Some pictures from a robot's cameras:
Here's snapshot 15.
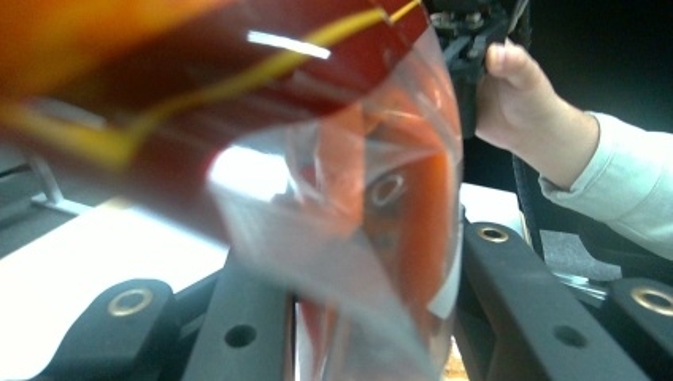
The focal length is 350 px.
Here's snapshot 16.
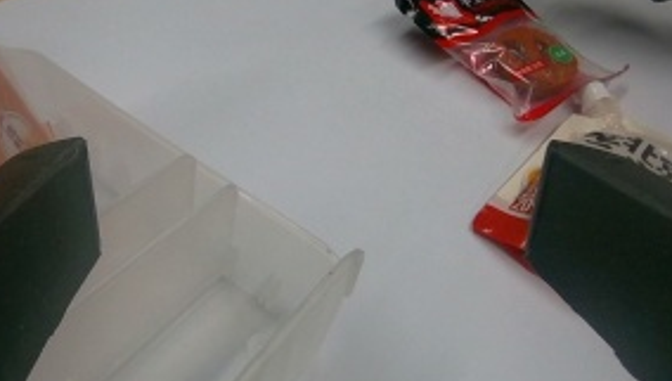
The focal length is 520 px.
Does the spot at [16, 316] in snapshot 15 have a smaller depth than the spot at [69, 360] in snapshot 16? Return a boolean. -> false
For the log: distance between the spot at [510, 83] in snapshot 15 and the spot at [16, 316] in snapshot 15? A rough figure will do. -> around 49 cm
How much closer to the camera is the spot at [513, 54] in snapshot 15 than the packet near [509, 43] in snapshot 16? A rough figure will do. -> 14 cm
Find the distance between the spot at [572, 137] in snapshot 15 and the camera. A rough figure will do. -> around 32 cm
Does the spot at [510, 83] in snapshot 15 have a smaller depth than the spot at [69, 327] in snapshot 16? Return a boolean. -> false
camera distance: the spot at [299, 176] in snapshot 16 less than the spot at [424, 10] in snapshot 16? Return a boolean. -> true
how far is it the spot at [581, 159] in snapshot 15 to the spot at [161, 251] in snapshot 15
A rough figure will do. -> around 46 cm
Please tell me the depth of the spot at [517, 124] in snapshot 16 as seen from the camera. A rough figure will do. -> around 36 cm
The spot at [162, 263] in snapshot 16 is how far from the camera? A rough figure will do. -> around 19 cm
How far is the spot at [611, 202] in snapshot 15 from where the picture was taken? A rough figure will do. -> around 34 cm
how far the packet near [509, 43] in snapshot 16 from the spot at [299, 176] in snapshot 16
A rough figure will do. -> around 21 cm
